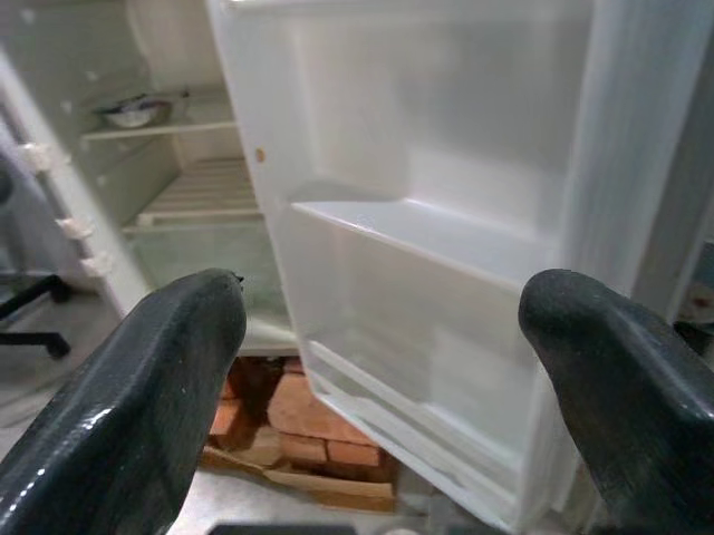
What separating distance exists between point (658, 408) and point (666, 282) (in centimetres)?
34.5

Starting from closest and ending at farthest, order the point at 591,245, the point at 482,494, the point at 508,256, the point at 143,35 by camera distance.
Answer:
1. the point at 591,245
2. the point at 508,256
3. the point at 482,494
4. the point at 143,35

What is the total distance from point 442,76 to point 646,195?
0.597ft

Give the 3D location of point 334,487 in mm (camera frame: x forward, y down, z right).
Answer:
(852, 419, -47)

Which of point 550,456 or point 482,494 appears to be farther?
point 482,494

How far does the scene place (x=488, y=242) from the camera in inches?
15.48

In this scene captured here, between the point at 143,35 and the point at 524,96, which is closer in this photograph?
the point at 524,96

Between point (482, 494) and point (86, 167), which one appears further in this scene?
point (86, 167)

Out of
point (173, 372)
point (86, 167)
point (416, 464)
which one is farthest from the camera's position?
point (86, 167)

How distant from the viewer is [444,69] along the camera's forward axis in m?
0.369

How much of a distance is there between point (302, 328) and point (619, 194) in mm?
458

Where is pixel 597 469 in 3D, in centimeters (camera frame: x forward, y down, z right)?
(7.7, 3.5, 4.1)

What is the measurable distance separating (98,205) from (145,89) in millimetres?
288

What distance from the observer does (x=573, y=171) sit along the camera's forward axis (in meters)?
0.260

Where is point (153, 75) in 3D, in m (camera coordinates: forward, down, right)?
(0.935, -0.402, -0.430)

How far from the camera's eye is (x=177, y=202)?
2.826 ft

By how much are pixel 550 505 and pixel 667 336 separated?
56.7cm

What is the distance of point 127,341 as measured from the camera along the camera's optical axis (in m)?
0.065

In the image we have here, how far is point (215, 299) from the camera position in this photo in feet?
0.275

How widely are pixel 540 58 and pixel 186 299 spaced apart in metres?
0.320

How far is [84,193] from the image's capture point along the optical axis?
0.760 meters

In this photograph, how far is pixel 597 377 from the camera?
0.076 meters

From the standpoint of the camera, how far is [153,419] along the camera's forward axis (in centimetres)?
6.1
